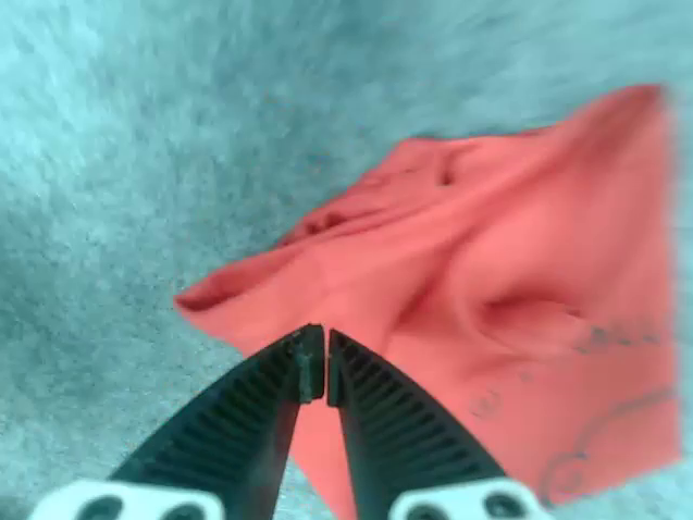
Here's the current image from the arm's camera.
Depth to the rumpled red shirt at x=510, y=272, please. Roughly is fine. Spell it out.
One hundred seventy-one millimetres.
Depth to the point at x=369, y=491, please. Roughly is fine. Spell it out.
Eighty-three millimetres.
Depth to the point at x=606, y=358, please. Roughly is fine. Spell it out.
One hundred ninety-two millimetres.
Depth to the point at x=449, y=60, please. Roughly is fine. Spell it out.
One hundred forty-nine millimetres.
Depth to the point at x=450, y=130, please. Roughly is fine. Spell it out.
One hundred fifty-eight millimetres.
